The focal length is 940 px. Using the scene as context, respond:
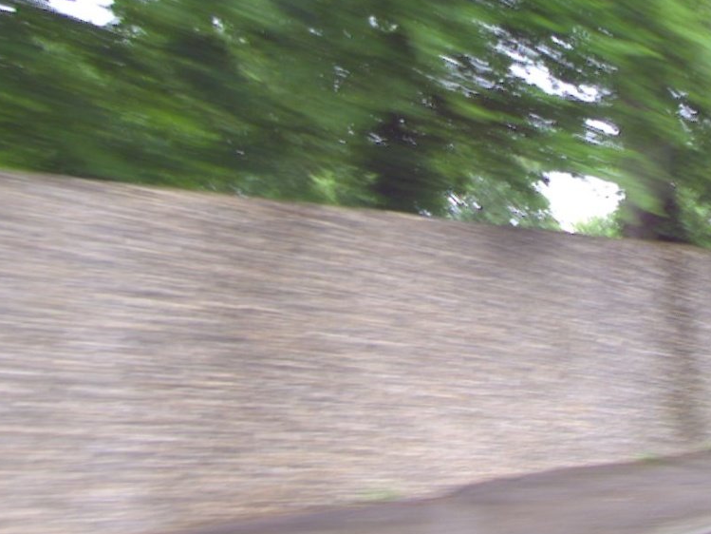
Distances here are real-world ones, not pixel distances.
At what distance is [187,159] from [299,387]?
2.56 m

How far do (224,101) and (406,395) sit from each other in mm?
3163

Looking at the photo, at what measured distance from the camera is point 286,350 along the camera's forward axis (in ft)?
22.4

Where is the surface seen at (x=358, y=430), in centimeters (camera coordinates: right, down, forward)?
(3, 121, 720)

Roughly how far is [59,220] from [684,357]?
22.8 feet

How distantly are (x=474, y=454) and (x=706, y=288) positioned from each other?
4.10 meters

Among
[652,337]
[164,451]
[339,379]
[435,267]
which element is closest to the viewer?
[164,451]

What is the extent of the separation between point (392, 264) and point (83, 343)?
2625 millimetres

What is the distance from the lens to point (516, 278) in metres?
8.50

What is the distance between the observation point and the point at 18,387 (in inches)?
222

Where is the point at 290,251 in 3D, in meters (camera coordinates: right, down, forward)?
(-0.47, -0.11, 6.94)

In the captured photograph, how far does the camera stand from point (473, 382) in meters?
8.03

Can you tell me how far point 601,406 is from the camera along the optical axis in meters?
9.12

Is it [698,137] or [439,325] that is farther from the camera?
[698,137]

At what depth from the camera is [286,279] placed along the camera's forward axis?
6.89m

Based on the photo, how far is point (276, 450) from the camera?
6708mm

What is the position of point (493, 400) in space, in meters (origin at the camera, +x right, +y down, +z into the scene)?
(1.20, 1.12, 8.14)

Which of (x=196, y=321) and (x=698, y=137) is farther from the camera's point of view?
(x=698, y=137)

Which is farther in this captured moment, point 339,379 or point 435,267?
point 435,267

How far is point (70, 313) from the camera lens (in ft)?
19.3

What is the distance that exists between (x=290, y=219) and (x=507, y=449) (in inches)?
114

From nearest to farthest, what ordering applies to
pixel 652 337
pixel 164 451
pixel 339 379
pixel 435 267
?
1. pixel 164 451
2. pixel 339 379
3. pixel 435 267
4. pixel 652 337

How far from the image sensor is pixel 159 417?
20.2 ft
